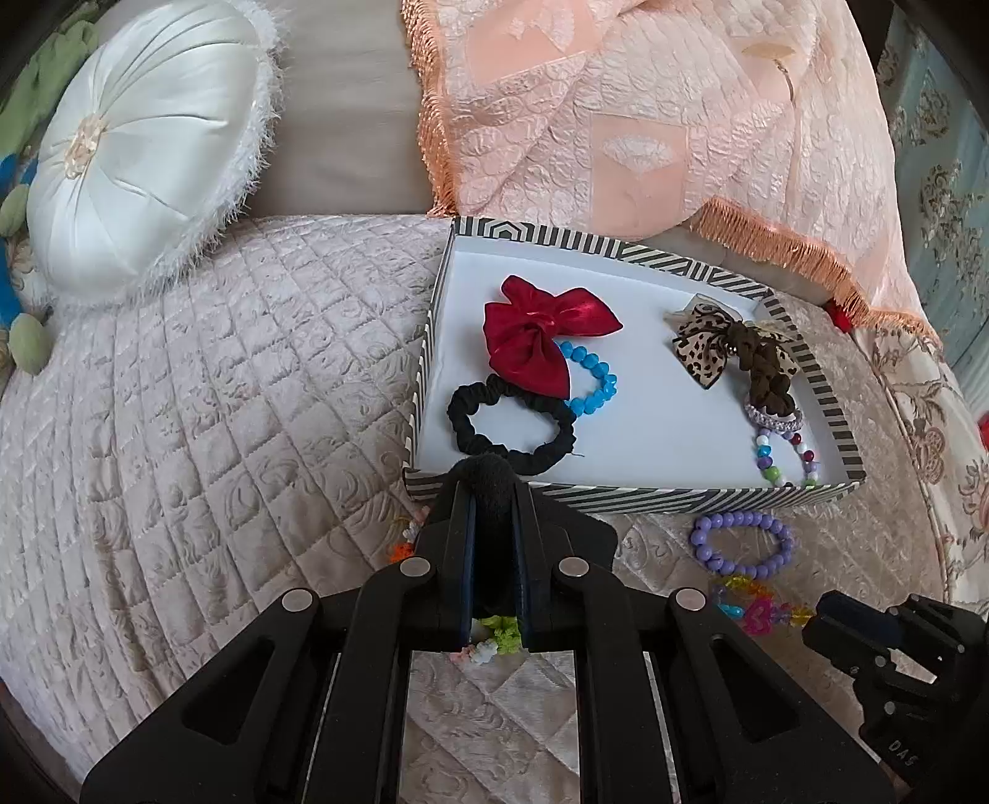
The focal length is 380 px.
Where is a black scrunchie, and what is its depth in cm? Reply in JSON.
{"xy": [468, 397], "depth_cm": 20.2}
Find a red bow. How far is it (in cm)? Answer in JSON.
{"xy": [520, 330], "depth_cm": 20.7}
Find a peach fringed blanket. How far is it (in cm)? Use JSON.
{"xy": [623, 118], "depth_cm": 27.7}
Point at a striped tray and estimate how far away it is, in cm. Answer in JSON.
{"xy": [424, 484], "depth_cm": 16.0}
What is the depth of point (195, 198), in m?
0.217
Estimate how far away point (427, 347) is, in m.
0.200
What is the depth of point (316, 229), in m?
0.341
